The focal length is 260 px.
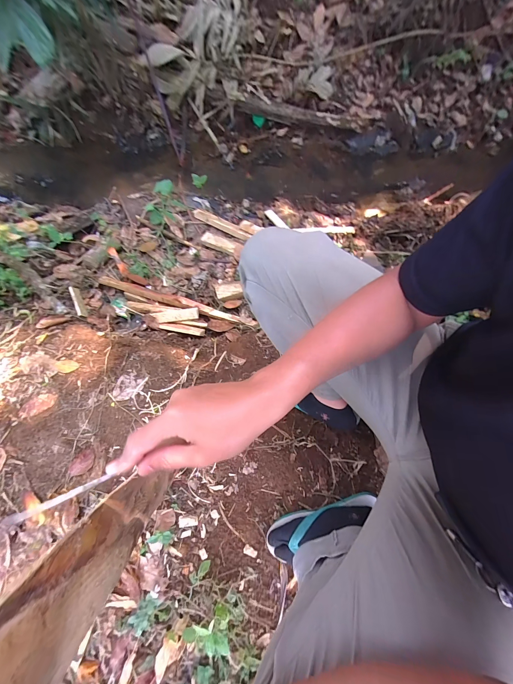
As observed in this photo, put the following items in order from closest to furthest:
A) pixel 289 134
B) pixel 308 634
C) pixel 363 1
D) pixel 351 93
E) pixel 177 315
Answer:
pixel 308 634, pixel 177 315, pixel 363 1, pixel 351 93, pixel 289 134

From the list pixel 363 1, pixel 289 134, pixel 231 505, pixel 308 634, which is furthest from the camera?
pixel 289 134

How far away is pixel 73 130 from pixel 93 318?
169.5 cm

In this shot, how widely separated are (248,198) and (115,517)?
1638 mm

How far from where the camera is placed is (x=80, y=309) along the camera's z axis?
1002mm

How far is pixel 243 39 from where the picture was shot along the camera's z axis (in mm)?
1808

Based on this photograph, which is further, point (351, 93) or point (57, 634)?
point (351, 93)

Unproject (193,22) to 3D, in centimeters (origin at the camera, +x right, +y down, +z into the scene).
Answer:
(-42.9, -217.4, 177.4)

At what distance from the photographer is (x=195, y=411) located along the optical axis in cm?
24.2

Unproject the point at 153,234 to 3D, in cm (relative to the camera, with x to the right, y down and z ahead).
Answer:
(-49.3, -51.7, 126.1)

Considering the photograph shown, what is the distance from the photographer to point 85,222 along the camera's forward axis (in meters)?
1.258

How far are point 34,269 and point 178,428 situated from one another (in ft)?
3.842

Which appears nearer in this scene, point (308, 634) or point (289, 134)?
point (308, 634)

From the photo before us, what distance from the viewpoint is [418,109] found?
4.967 ft

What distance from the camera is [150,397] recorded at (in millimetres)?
744

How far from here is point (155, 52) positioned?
5.582 ft

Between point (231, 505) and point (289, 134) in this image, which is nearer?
point (231, 505)

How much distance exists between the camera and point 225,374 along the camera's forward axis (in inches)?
31.06

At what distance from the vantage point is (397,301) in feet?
1.025

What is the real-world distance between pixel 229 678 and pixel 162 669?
0.151 meters

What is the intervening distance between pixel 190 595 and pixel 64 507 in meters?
0.364

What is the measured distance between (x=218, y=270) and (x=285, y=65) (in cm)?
150.2

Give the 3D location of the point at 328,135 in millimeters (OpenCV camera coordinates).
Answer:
(470, -1351, 1713)
